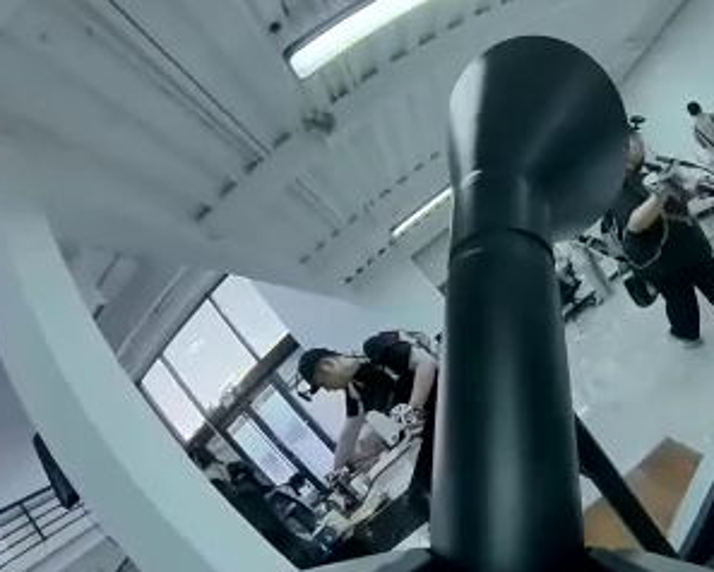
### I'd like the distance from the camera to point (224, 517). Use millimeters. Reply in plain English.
Depth: 922 mm.

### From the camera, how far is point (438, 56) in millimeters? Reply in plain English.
2589 mm, roughly.

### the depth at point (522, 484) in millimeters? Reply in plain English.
It's roughly 77 mm from the lens.

